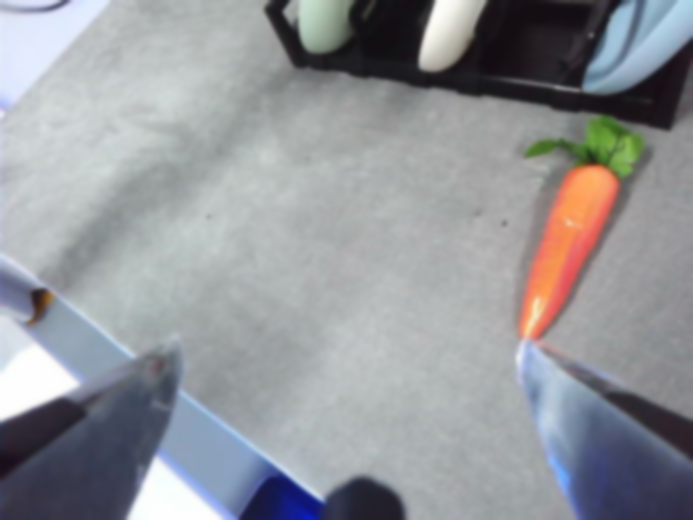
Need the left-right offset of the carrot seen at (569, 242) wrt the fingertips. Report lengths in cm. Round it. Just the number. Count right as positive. 15
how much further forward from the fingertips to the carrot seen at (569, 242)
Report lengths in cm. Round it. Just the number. 21
